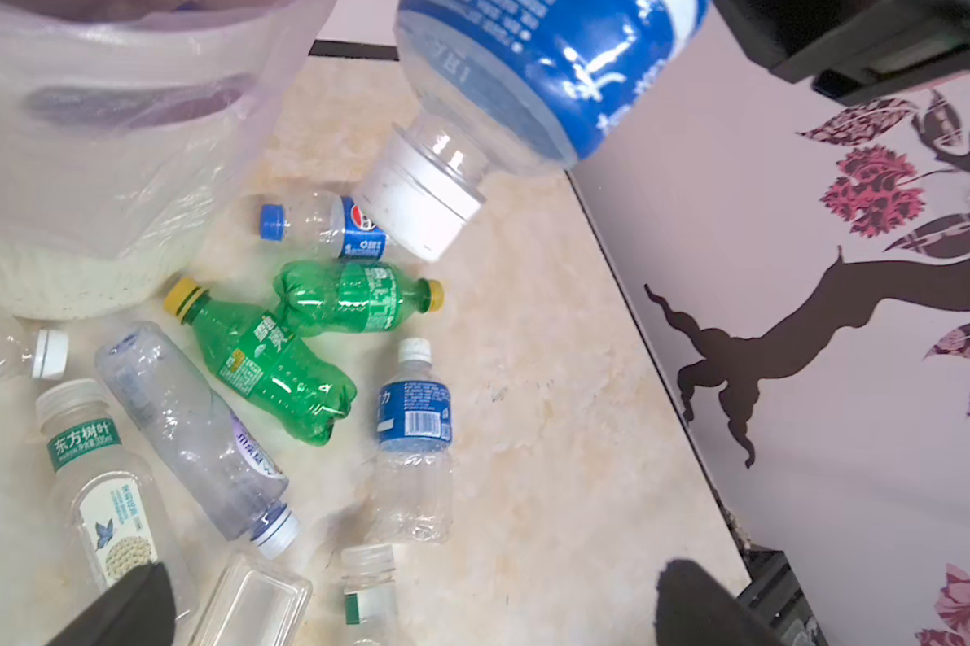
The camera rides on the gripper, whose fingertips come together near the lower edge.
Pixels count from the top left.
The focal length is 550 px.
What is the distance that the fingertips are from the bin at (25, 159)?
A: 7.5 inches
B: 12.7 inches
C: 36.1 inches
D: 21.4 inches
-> A
